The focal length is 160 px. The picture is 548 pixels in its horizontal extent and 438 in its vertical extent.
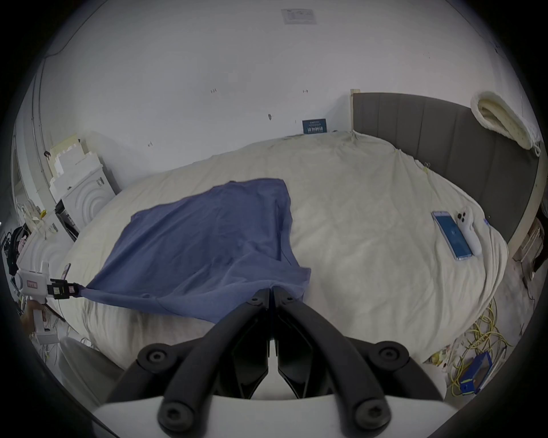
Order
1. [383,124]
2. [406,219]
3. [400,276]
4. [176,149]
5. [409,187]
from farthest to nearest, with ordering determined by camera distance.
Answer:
[176,149] → [383,124] → [409,187] → [406,219] → [400,276]

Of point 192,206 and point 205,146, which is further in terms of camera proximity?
point 205,146

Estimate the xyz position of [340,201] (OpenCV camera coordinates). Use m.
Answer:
(0.169, -0.045, 0.392)

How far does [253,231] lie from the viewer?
13.98 inches

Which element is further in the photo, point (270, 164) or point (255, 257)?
point (270, 164)

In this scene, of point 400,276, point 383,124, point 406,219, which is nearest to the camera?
point 400,276

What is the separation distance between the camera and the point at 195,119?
93.4cm

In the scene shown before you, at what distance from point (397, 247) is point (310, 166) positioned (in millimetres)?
409

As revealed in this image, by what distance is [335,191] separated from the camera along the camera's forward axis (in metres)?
0.426

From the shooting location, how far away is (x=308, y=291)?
242mm

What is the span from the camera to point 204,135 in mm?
1019

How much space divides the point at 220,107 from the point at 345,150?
87.6cm

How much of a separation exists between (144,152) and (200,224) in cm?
123.1

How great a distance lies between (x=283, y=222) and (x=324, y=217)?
0.318ft

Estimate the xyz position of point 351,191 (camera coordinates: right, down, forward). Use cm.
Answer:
(21.3, -7.6, 41.2)

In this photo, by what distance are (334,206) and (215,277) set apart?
312mm

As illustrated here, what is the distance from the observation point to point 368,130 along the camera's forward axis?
0.753m

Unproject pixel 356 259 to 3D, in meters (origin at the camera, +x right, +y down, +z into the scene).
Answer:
(0.150, 0.074, 0.266)

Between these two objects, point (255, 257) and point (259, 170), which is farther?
point (259, 170)

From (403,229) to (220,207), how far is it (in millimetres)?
471

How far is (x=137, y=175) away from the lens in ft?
3.670

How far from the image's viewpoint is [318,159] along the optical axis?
61.3cm

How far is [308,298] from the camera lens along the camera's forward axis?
0.764 ft
